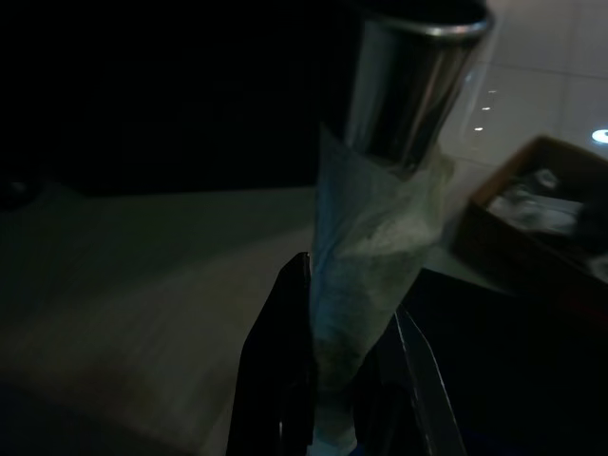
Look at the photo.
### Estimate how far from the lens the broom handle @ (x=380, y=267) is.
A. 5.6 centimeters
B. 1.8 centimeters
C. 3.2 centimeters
A. 5.6 centimeters

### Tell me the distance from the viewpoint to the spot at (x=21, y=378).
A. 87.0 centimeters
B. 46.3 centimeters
A. 87.0 centimeters

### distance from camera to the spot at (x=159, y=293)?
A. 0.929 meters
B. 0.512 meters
A. 0.929 meters

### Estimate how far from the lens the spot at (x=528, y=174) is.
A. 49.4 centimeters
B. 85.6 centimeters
B. 85.6 centimeters

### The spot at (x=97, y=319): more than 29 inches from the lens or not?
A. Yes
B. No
A. Yes

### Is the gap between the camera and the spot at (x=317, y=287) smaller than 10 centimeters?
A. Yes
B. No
A. Yes

